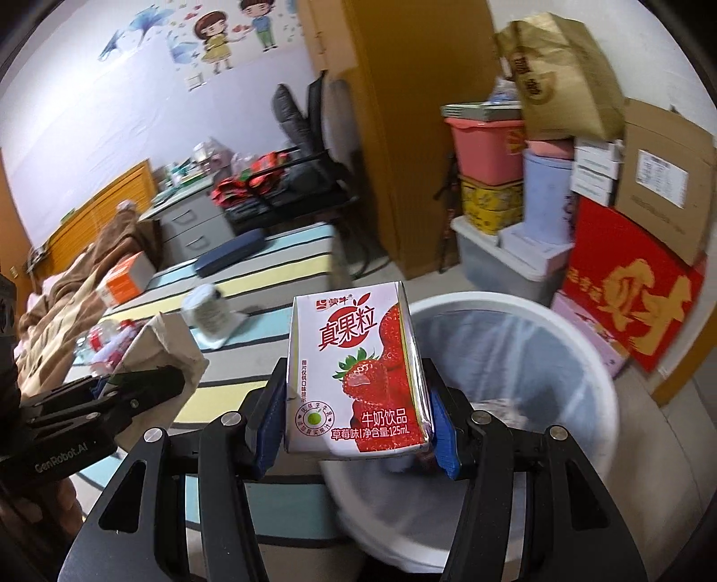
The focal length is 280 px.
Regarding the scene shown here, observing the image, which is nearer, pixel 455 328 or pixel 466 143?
pixel 455 328

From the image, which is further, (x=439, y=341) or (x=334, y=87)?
(x=334, y=87)

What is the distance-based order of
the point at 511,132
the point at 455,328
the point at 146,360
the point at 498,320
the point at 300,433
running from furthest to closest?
the point at 511,132 → the point at 455,328 → the point at 498,320 → the point at 146,360 → the point at 300,433

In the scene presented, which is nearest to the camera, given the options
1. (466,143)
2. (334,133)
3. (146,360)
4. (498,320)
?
(146,360)

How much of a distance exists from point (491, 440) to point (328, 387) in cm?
5.9

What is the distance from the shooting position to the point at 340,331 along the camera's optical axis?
10.9cm

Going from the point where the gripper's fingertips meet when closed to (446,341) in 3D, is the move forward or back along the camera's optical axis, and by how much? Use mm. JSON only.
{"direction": "forward", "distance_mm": 152}

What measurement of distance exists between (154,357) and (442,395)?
0.144 m

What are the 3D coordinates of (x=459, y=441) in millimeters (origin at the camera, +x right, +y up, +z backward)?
(31, -41, -66)

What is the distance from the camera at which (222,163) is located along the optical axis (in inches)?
47.23

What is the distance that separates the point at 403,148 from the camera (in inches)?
30.20

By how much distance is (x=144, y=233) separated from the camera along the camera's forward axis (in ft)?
3.050

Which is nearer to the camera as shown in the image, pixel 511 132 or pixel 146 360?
pixel 146 360

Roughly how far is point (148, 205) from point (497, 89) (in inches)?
66.90

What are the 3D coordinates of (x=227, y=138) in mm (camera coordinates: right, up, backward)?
(-682, 877, -1231)

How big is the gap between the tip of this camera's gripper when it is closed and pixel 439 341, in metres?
0.178

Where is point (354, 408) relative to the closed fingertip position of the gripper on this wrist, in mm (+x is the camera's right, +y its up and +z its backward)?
(0, -2, 40)

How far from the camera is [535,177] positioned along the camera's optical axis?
567 millimetres

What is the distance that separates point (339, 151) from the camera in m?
1.238

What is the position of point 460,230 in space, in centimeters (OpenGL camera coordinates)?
(38.2, 23.2, -88.9)

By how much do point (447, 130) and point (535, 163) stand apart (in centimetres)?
32.6

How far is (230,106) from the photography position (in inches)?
44.53

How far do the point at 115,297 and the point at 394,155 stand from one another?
862 mm

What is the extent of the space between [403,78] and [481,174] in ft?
1.248

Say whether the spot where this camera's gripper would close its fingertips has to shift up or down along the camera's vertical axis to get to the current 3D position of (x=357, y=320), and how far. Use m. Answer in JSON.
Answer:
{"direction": "up", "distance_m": 0.027}

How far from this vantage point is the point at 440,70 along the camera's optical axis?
0.611 m

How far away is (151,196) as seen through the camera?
1159 mm
